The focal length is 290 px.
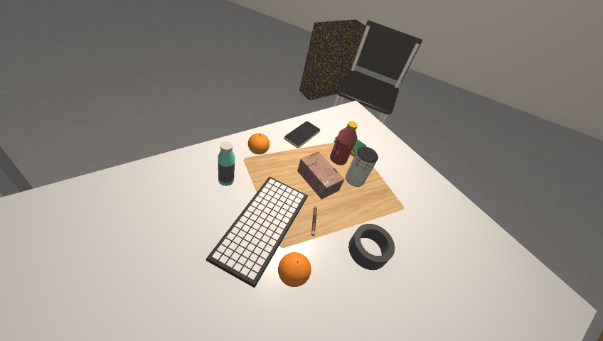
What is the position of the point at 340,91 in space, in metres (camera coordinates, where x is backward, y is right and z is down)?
(-2.117, 0.290, -0.577)

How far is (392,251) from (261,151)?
0.475 meters

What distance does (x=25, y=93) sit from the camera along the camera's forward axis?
2.116m

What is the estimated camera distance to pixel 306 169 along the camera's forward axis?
0.870 metres

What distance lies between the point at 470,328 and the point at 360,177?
464 mm

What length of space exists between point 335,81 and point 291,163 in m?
2.074

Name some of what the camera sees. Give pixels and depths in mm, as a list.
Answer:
- bottle [226,164]: 760 mm
- keyboard [257,231]: 730 mm
- box [320,175]: 847 mm
- can [361,166]: 854 mm

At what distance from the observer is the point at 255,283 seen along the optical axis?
0.647m

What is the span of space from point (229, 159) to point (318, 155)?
28.4 cm

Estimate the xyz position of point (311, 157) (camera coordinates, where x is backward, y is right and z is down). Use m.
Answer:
(-0.889, 0.030, -0.041)

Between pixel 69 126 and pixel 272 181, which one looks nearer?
pixel 272 181

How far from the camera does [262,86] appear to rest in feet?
9.134

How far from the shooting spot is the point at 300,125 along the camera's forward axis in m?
1.064

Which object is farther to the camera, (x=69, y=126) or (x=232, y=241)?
(x=69, y=126)

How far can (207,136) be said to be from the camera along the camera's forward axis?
218.8 cm

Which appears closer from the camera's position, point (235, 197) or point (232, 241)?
point (232, 241)

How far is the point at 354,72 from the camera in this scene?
2366 mm

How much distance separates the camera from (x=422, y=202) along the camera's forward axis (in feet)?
3.072
